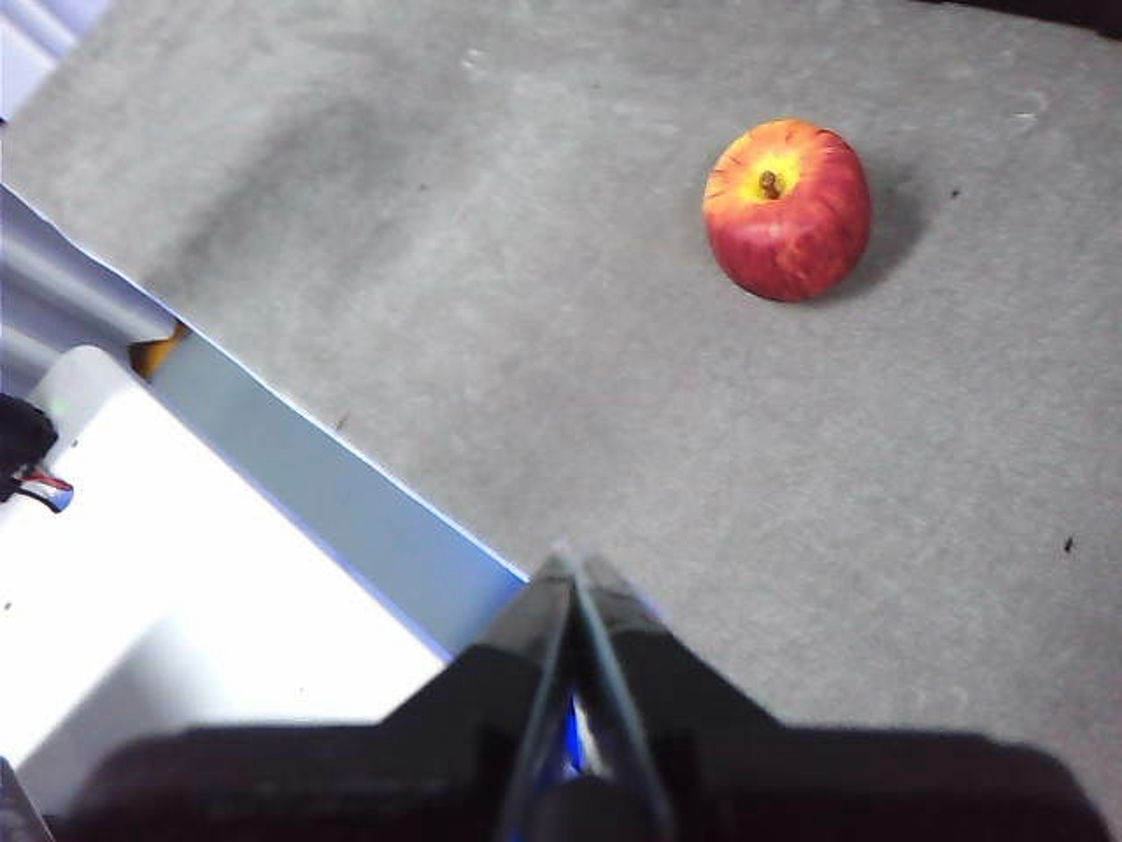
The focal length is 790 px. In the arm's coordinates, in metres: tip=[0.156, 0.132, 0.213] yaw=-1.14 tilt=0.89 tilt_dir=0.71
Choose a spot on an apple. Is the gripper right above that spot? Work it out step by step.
Apple: at (784, 206)
Where the gripper would land: (741, 719)
Error right in the image ≈ 0.044 m
Error up in the image ≈ 0.188 m
Image right, in the arm's axes = (cos(yaw), sin(yaw)) = (cos(-1.14), sin(-1.14)) = (0.418, -0.909)
Image up, in the arm's axes = (-sin(yaw), cos(yaw)) = (0.909, 0.418)
Move = error right * image right + error up * image up = 0.044 * (0.418, -0.909) + 0.188 * (0.909, 0.418) = (0.189, 0.039) m
New position = tip + move = (0.156, 0.132) + (0.189, 0.039) = (0.345, 0.171) m
Length of the move = sqrt(0.189^2 + 0.039^2) = 0.193 m
Lined up (within 0.02 m)? 0.193 >= 0.02, so no
